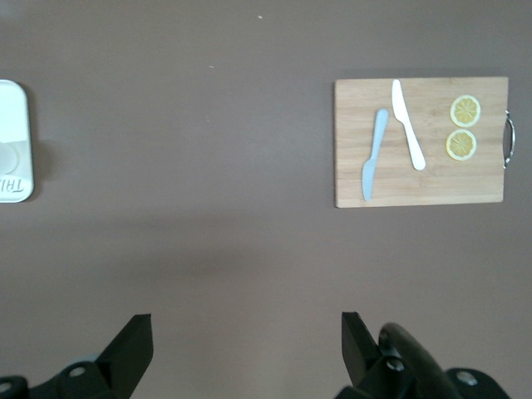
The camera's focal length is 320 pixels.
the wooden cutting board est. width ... 33.1 centimeters
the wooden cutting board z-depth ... 62.1 centimeters
